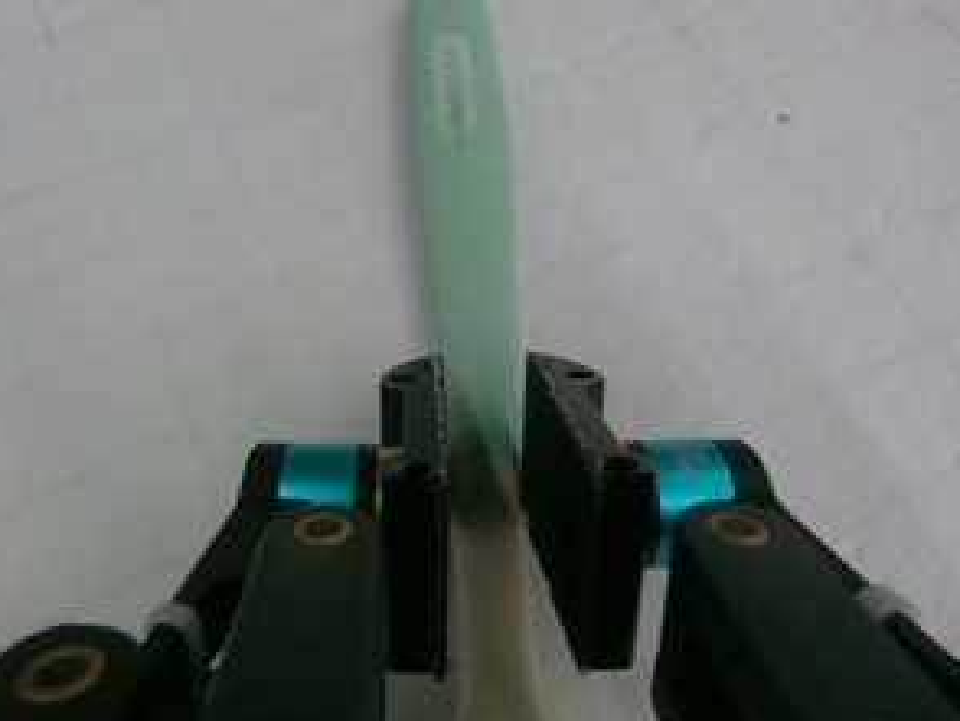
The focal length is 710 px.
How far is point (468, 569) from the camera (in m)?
0.093
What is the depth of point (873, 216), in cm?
12.8
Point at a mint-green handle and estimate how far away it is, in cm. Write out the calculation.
Position in the image: (462, 171)
Edges: (422, 246), (510, 239)
Span in pixels = sqrt((510 - 422)^2 + (246 - 239)^2) = 88 px
Physical span ≈ 1.6 cm
Distance = focal length * physical span / span in pixels = 710 * 1.6 / 88 = 12.9 cm
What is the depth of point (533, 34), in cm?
14.6
